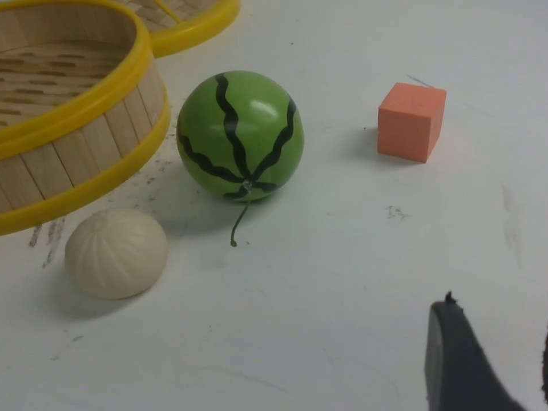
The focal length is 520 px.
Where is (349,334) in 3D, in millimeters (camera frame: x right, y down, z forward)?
(36, 62, 245)

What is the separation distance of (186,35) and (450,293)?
1.138 feet

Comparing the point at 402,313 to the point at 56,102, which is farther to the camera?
the point at 56,102

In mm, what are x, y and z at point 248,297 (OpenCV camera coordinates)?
(-13, 48, 270)

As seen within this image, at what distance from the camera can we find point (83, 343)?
26.2cm

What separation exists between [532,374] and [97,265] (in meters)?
0.21

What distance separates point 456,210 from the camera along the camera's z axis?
0.29 m

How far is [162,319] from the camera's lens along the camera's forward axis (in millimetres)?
267

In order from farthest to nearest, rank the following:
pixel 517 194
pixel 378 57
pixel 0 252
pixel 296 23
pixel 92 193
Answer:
pixel 296 23 > pixel 378 57 > pixel 92 193 > pixel 0 252 > pixel 517 194

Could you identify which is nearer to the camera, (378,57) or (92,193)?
(92,193)

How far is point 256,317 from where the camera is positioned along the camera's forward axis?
260 mm

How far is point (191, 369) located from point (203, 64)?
0.30 meters

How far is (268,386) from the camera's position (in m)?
0.23

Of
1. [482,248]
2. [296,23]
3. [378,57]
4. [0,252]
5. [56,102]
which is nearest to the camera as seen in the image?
[482,248]

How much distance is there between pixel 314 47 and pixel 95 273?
0.30 meters

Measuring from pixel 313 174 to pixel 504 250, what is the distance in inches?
4.92

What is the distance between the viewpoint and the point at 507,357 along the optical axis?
0.23m

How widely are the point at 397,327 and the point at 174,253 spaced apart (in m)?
0.13

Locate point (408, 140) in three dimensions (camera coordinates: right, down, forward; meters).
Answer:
(0.085, -0.041, 0.324)

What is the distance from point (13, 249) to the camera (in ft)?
1.05

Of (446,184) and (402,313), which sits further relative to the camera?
(446,184)

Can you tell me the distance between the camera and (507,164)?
318mm

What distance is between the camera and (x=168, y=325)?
263 mm
